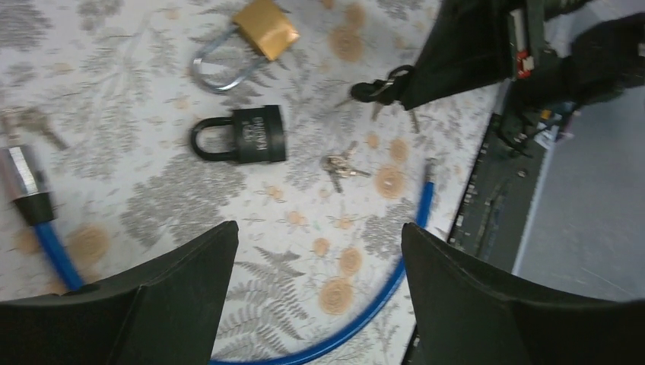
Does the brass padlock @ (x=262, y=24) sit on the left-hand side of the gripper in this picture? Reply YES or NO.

YES

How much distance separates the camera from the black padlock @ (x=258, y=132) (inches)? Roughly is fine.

About 12 inches

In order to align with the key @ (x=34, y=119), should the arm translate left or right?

Left

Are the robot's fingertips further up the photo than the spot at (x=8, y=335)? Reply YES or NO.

YES

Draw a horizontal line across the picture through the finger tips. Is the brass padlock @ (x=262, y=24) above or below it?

Above

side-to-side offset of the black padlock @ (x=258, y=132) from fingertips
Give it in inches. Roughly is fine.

Left: 2 inches

